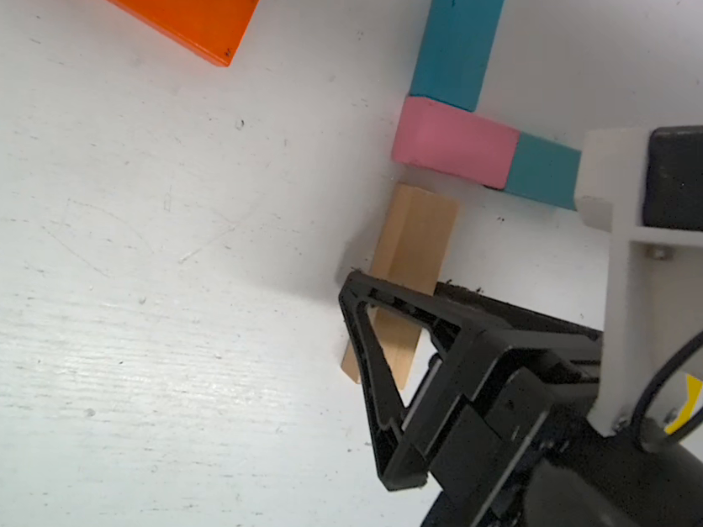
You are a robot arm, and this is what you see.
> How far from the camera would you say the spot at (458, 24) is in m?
About 0.248 meters
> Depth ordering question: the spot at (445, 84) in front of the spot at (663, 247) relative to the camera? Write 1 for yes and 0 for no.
0
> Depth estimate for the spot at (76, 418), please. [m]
About 0.220 meters
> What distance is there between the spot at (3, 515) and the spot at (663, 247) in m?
About 0.251 meters
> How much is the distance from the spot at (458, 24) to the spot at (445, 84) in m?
About 0.025 meters
